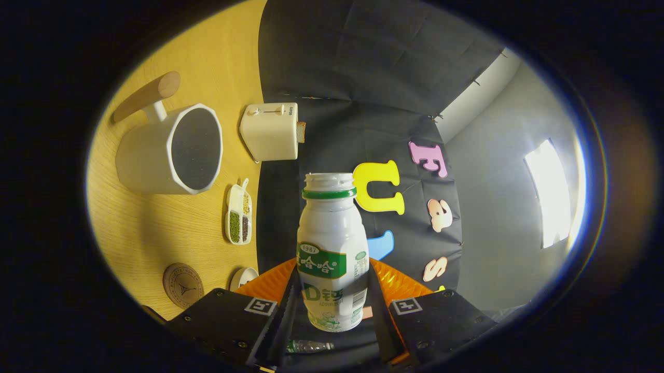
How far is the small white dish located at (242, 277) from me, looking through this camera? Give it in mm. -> Its depth is about 289 mm.
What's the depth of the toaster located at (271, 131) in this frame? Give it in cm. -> It's 36.9 cm away.
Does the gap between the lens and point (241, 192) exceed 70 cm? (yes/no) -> no
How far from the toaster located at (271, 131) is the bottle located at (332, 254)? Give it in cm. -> Looks like 38.1 cm.
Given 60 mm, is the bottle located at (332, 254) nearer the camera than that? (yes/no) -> no
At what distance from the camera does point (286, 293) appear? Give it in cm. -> 8.3 cm.
